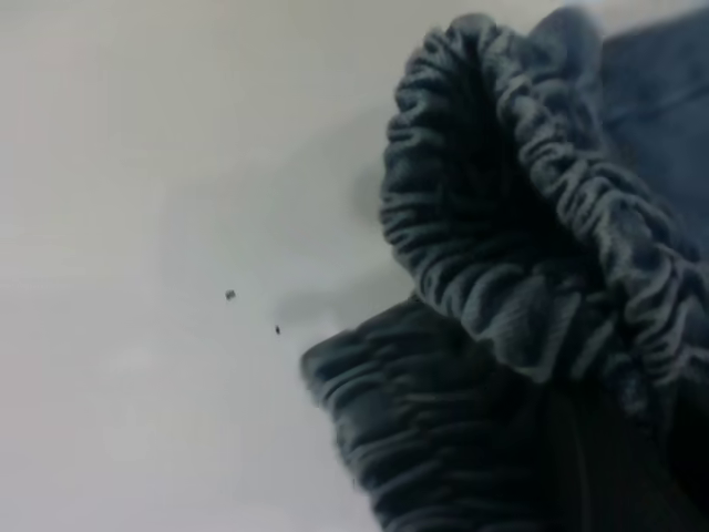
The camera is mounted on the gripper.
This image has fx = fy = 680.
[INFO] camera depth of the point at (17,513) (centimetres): 28.0
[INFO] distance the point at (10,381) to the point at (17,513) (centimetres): 5.4
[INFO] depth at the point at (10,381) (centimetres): 29.0
